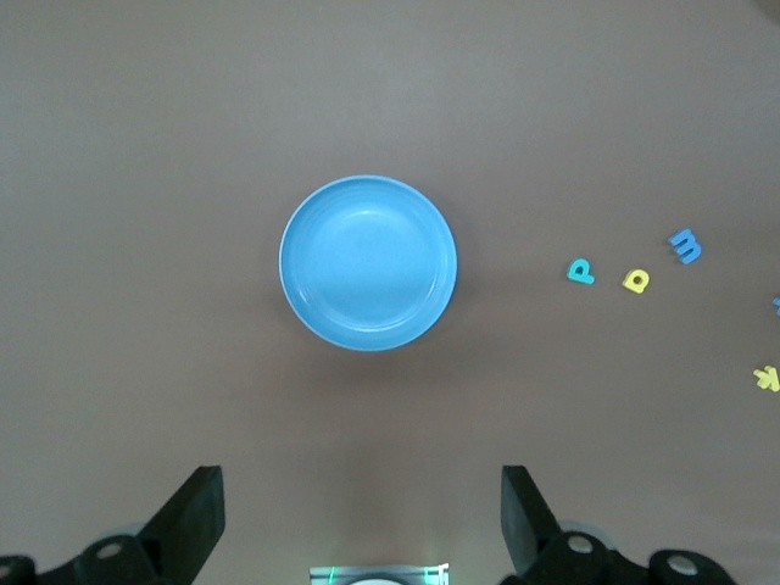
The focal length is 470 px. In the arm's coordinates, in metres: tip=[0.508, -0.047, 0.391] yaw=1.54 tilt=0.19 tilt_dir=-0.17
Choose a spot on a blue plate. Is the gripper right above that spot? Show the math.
Blue plate: pixel (367, 252)
Spot straight below the gripper: (392, 259)
Gap right in the picture ~ -0.029 m
Gap up in the picture ~ 0.008 m
Picture right, in the arm's axes = (cos(yaw), sin(yaw)) = (cos(1.54), sin(1.54)) = (0.031, 1.000)
Picture up, in the arm's axes = (-sin(yaw), cos(yaw)) = (-1.000, 0.031)
Move = gap right * picture right + gap up * picture up = -0.029 * (0.031, 1.000) + 0.008 * (-1.000, 0.031) = (-0.009, -0.029) m
Goal = tip + move = (0.508, -0.047) + (-0.009, -0.029) = (0.499, -0.076) m
Distance to move = sqrt((-0.009)**2 + (-0.029)**2) = 0.030 m
Lined up (within 0.02 m)? 0.030 >= 0.02, so no
